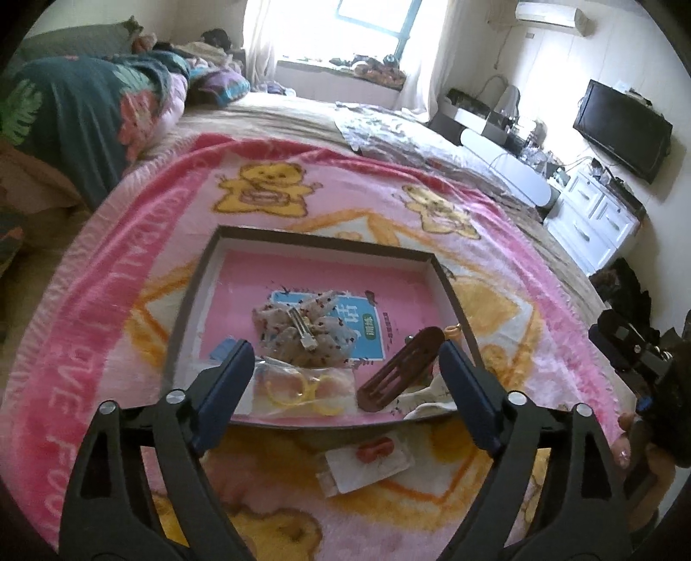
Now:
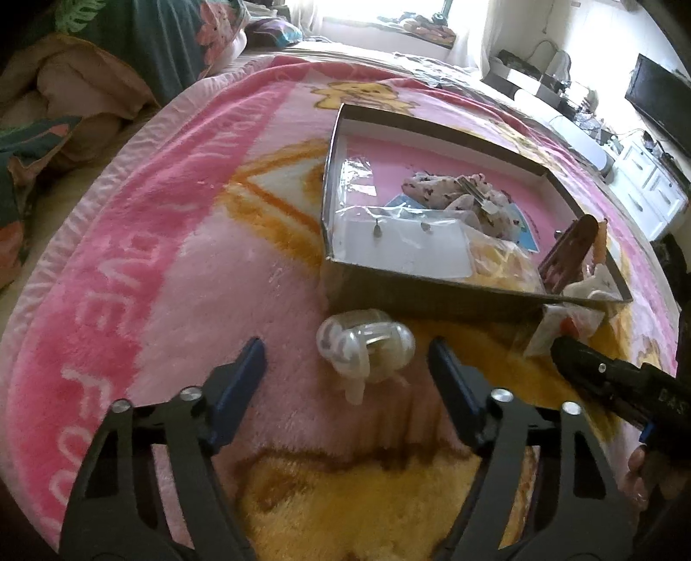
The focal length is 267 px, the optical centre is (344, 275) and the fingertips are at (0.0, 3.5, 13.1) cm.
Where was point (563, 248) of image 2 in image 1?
[405, 357]
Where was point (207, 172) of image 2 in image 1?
[119, 296]
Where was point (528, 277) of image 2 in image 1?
[335, 401]
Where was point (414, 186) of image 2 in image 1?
[257, 316]
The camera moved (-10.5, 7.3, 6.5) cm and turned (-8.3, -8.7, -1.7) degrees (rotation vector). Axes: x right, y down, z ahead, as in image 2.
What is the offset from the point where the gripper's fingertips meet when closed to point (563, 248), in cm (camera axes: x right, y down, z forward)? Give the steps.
In image 1: (405, 357)
Lens distortion: too large to triangulate
Estimated depth ≈ 18.0 cm
Right of the camera ≈ 19.7 cm
Down from the camera ≈ -2.4 cm
Offset = (right, down, depth) − fingertips = (19.7, -2.4, 18.0) − (0.0, 3.5, 13.1) = (19.7, -5.9, 4.9) cm
Is that point where the fingertips would close? no
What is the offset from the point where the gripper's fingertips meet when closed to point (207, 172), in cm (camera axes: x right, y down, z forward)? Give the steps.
In image 1: (119, 296)
Lens distortion: too large to triangulate
Estimated depth ≈ 20.5 cm
Right of the camera ≈ -12.3 cm
Down from the camera ≈ -9.3 cm
Offset = (right, down, depth) − fingertips = (-12.3, -9.3, 20.5) − (0.0, 3.5, 13.1) = (-12.3, -12.8, 7.4) cm
Is that point where the fingertips would close? no
